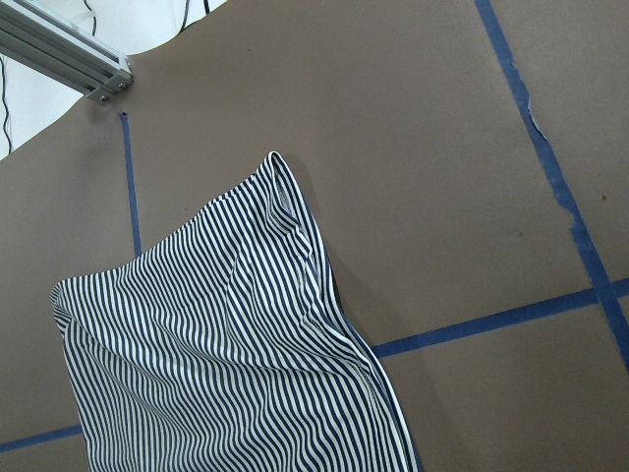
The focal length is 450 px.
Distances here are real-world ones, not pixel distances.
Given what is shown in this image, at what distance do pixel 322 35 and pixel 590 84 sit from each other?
233 mm

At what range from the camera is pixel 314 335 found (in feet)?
1.152

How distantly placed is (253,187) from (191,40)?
0.217m

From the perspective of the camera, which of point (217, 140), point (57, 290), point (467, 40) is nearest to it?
point (467, 40)

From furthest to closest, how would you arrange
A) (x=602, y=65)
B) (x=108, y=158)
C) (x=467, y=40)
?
(x=108, y=158) → (x=467, y=40) → (x=602, y=65)

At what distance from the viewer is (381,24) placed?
0.401 meters

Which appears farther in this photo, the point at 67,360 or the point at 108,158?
the point at 108,158

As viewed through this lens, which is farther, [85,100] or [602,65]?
[85,100]

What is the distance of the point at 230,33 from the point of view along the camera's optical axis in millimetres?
491

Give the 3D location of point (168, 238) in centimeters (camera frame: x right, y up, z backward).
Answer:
(-15.4, -0.4, -47.7)

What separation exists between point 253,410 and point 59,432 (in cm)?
27.0

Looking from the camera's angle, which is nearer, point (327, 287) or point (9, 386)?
point (327, 287)

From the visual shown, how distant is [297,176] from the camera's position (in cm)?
41.6

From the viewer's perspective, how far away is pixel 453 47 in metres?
0.364

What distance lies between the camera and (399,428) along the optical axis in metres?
0.322

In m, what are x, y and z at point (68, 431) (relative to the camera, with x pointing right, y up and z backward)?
(-0.272, -0.216, -0.498)

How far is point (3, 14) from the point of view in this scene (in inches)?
16.75

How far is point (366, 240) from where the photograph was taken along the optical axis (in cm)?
37.1

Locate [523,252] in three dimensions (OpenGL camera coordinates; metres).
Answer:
(0.142, -0.012, -0.312)

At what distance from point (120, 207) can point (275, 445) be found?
32.0 centimetres

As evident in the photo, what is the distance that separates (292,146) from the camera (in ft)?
1.393

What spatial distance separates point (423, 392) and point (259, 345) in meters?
0.143

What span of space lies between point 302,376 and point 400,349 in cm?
8.5
